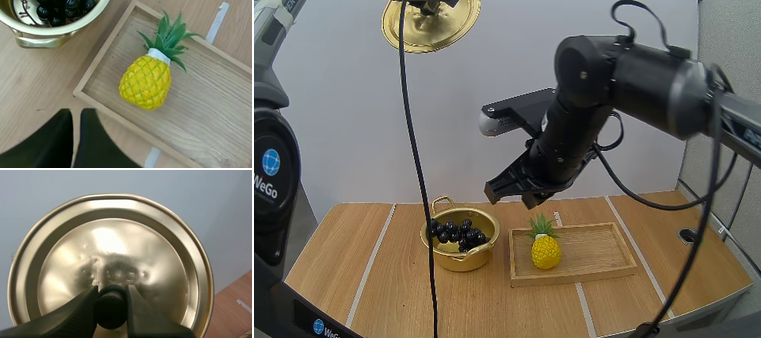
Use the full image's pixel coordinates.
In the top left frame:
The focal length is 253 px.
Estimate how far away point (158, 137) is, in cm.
33.1
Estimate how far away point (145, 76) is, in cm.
29.2
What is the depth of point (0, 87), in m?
0.337
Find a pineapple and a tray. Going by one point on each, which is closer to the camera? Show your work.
Pineapple: pixel (146, 80), depth ~ 28.9 cm
Tray: pixel (221, 113), depth ~ 34.7 cm
Compare the depths: 28.9 < 34.7
Answer: pineapple
